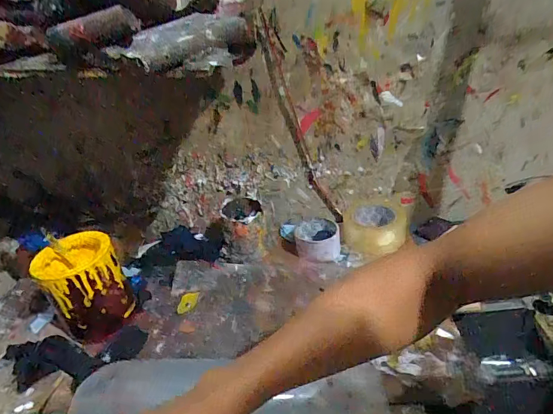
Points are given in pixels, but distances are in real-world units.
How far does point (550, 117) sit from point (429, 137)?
20.2cm

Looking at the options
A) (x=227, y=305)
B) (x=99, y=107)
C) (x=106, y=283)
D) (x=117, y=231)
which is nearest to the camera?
(x=106, y=283)

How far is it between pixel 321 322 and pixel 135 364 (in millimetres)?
269

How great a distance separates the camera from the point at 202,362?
476mm

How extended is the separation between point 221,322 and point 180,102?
1.244 feet

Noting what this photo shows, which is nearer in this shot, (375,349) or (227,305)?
(375,349)

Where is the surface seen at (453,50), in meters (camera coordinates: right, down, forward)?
(0.289, -0.256, 0.617)

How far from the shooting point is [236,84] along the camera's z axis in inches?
26.40

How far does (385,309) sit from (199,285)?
41.2 cm

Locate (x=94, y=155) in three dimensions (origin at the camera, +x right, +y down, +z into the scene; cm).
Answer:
(-35.8, -10.2, 74.3)

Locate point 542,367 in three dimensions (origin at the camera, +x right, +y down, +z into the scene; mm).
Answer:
(415, 251, 589)

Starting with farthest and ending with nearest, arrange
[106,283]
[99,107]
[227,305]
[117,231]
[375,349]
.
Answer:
[117,231], [99,107], [227,305], [106,283], [375,349]

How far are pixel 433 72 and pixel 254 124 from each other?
0.33 m

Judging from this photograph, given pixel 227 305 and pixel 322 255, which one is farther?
pixel 322 255

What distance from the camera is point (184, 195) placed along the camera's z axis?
791mm

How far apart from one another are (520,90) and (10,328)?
95.5 cm

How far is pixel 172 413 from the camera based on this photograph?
30.3 centimetres

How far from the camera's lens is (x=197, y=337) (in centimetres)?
57.6

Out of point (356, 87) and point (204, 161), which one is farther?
point (204, 161)

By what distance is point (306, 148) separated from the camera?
2.445 ft

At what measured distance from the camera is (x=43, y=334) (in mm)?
614

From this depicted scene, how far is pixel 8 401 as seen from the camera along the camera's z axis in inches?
20.25

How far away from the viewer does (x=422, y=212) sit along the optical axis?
30.56 inches
